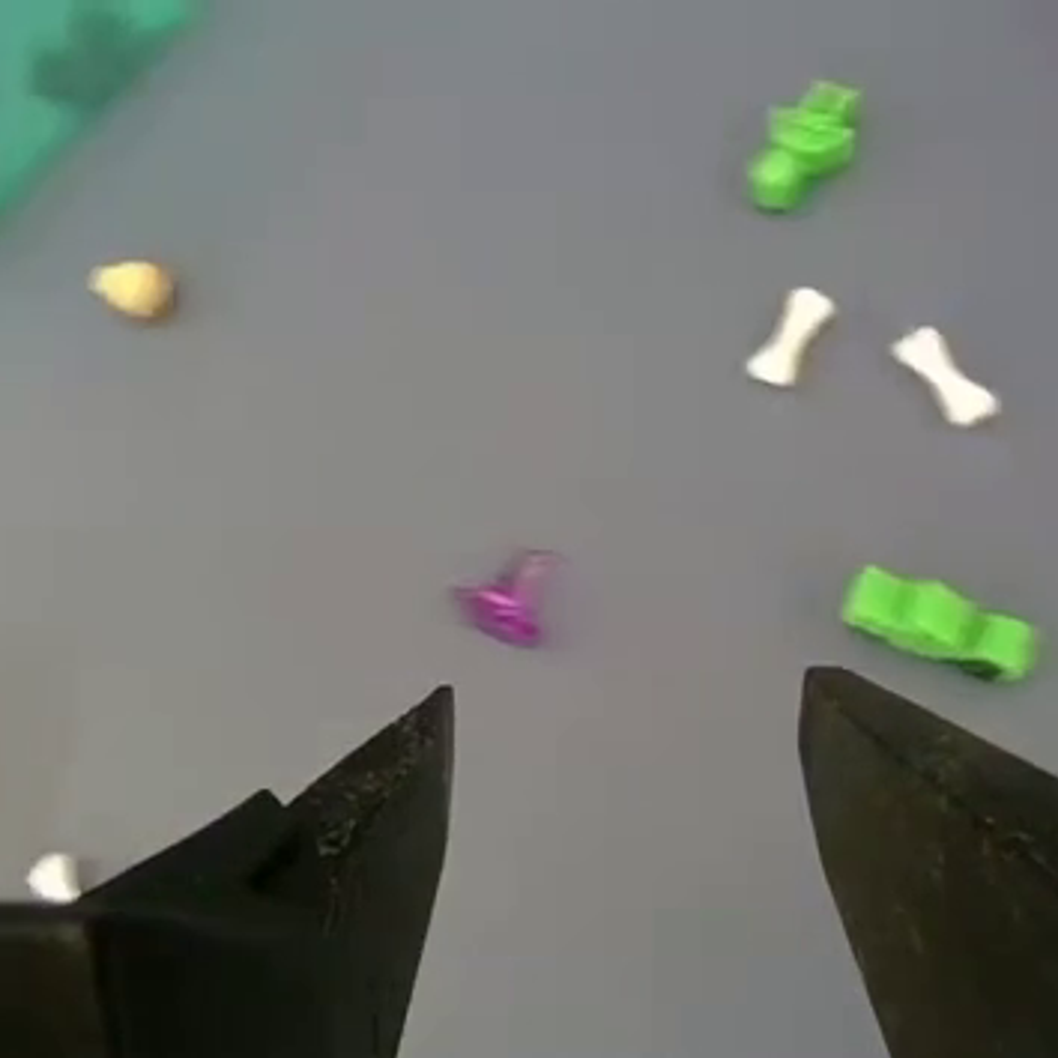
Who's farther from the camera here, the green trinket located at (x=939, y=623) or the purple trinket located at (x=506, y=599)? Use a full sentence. Between the green trinket located at (x=939, y=623) and the purple trinket located at (x=506, y=599), the more distant from the lens is the purple trinket.
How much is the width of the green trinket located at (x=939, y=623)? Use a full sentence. In reality, the green trinket located at (x=939, y=623) is 1.6 centimeters wide.
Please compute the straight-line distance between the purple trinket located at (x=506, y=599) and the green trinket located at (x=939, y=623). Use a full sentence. The real-world distance between the purple trinket located at (x=506, y=599) and the green trinket located at (x=939, y=623) is approximately 9.2 centimeters.
